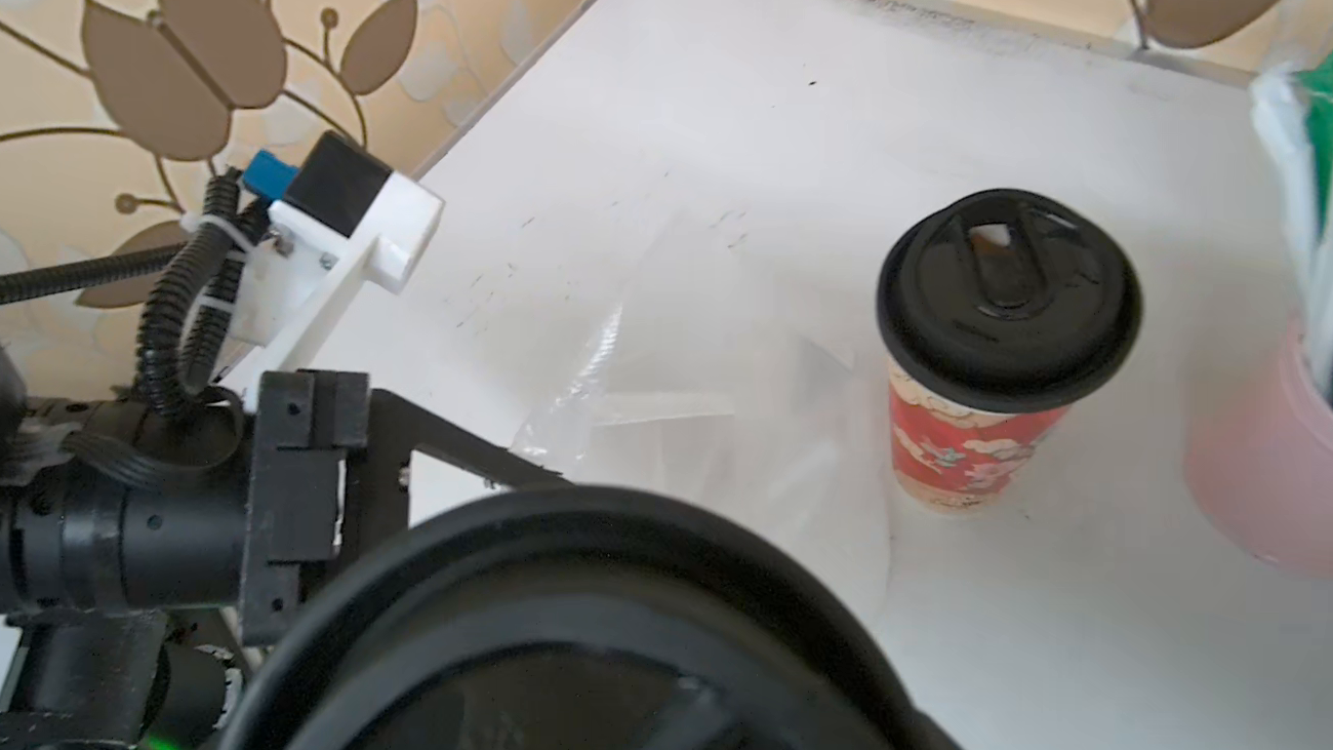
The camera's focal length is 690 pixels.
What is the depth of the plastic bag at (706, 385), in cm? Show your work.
Physical size ~ 21.6 cm
Edge pixels: (594, 332), (882, 468)
Apparent size = sqrt((882 - 594)**2 + (468 - 332)**2) = 318 px
Distance from the camera = focal length * physical size / apparent size = 690 * 21.6 / 318 = 46.9 cm
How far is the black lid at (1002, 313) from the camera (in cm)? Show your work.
Physical size ~ 8.3 cm
Edge pixels: (959, 402), (1058, 203)
Apparent size = sqrt((1058 - 959)**2 + (402 - 203)**2) = 222 px
Distance from the camera = focal length * physical size / apparent size = 690 * 8.3 / 222 = 25.8 cm
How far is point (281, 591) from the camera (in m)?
0.184
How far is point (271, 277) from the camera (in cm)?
22.9
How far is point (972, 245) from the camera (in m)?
0.271
